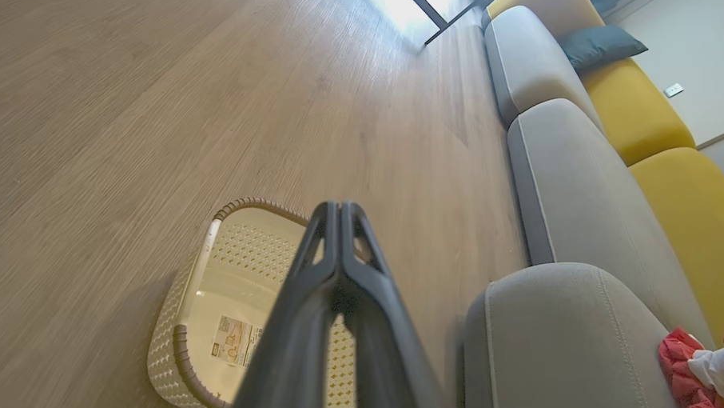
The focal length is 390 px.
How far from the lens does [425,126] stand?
4.345 feet

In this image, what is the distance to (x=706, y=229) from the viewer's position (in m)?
1.564

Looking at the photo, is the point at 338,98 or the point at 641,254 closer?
the point at 338,98

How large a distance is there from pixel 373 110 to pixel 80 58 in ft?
2.401

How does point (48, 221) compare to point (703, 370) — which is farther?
point (703, 370)

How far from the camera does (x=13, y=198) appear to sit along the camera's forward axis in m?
0.439

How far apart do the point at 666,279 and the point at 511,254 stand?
1.389 ft

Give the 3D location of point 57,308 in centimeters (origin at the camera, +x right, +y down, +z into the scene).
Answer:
(-34.0, 11.7, 43.0)

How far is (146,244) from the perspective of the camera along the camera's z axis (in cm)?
52.6

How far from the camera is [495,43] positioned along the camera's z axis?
2.430 metres

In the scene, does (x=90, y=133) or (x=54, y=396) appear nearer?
(x=54, y=396)

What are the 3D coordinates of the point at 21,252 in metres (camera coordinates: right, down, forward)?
(-0.384, 0.055, 0.425)

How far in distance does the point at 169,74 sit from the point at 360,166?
1.520 ft

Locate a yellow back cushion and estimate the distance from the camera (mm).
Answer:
[720, 247], 1496 mm

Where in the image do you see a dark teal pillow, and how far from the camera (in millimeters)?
(596, 45), 2493 millimeters

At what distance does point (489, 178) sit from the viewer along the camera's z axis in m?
1.499

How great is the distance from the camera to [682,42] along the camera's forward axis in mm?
2597

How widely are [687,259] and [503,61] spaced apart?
1.320m

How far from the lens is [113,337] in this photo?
0.456 metres
